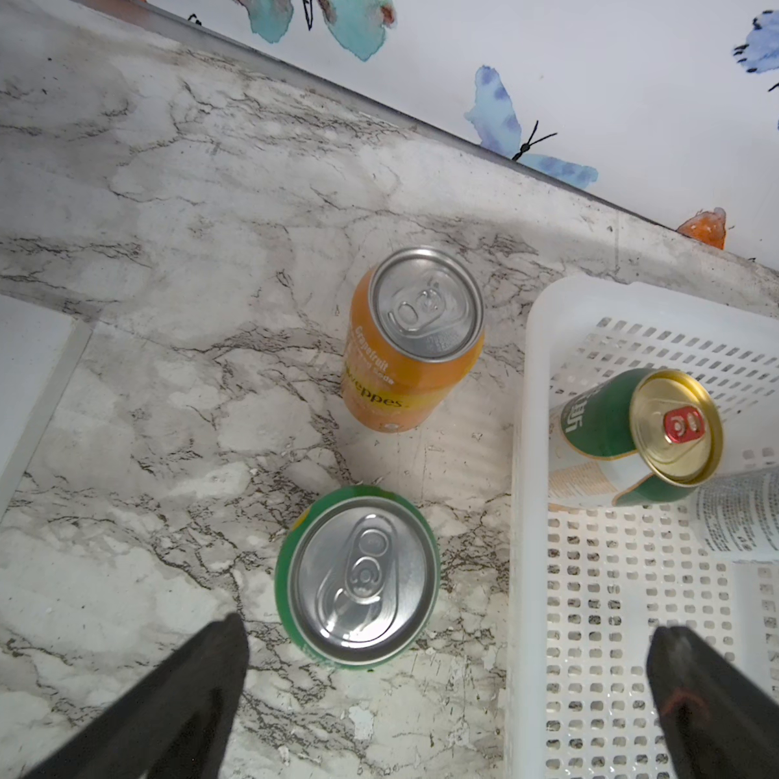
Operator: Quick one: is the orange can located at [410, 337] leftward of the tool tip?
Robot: yes
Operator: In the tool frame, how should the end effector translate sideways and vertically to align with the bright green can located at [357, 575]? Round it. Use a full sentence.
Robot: In the gripper's own frame, pointing the fingers straight at the bright green can located at [357, 575] calls for a shift of 3 centimeters to the left and 4 centimeters down.
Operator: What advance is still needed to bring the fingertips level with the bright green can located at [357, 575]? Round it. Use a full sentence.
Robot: For the fingertips to be even with the bright green can located at [357, 575], the arm must advance 5 centimeters.
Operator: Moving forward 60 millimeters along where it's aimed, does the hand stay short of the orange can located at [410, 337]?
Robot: yes
